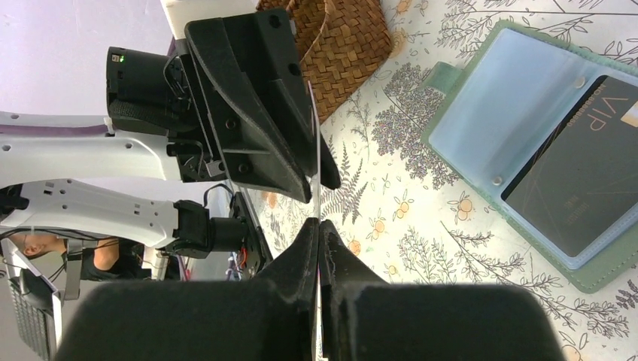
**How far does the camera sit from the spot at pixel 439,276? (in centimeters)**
About 25.4 centimeters from the camera.

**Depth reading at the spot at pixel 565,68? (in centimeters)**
The depth is 18.5 centimeters.

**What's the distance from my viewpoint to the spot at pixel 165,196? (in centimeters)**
Close to 82.6 centimeters.

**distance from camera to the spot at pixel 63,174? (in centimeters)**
That's 31.3 centimeters.

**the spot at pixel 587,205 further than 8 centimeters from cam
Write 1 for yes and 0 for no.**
1

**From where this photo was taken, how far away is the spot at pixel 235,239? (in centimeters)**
58.3 centimeters from the camera.

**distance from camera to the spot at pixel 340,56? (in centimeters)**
Roughly 31.8 centimeters.

